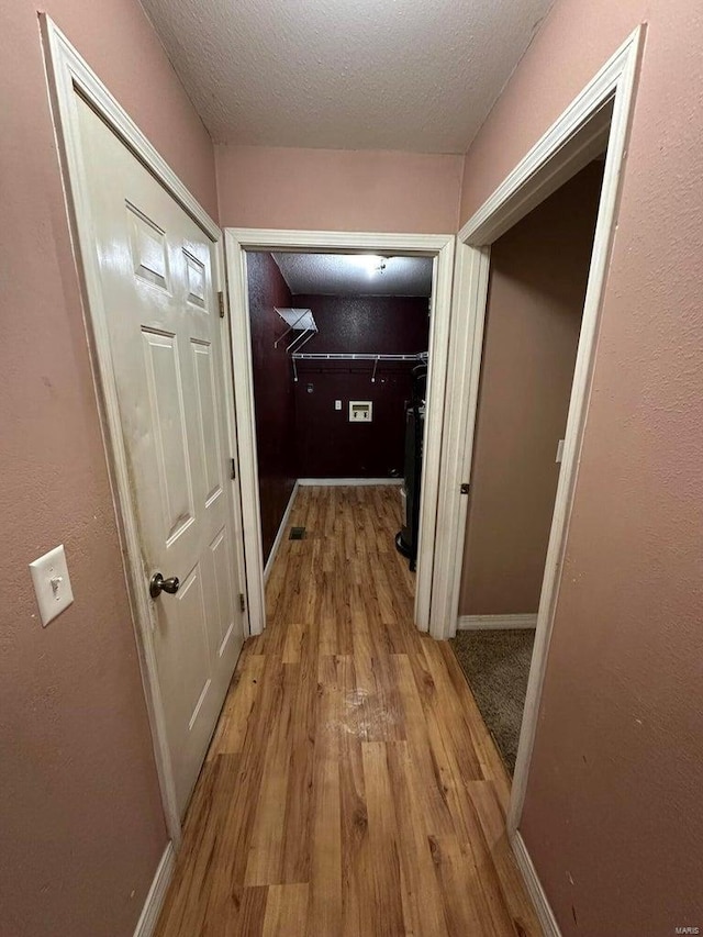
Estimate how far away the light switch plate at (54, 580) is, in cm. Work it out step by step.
Opposite edges: (62, 544), (44, 627)
True size ≈ 14.9 cm
Size in pixels = √((62 − 44)² + (627 − 544)²) = 85 px
Focal length ≈ 370 px
Distance from the camera = focal length × true size / size in pixels = 370 × 14.9 / 85 = 64.9 cm
